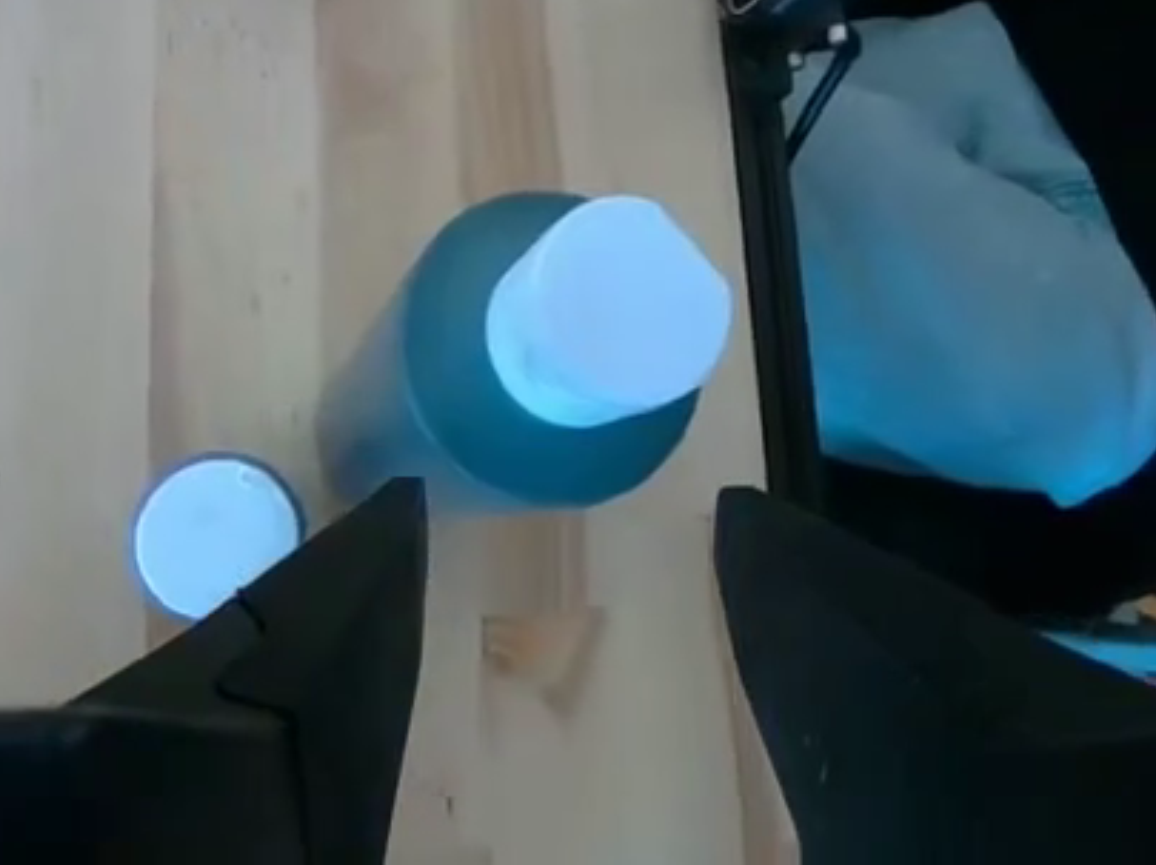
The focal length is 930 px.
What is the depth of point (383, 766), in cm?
8.4
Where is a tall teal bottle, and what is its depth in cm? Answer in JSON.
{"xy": [526, 366], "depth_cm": 12.0}
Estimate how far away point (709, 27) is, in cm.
32.3
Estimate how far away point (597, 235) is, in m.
0.114
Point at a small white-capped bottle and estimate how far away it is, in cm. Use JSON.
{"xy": [218, 538], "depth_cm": 15.6}
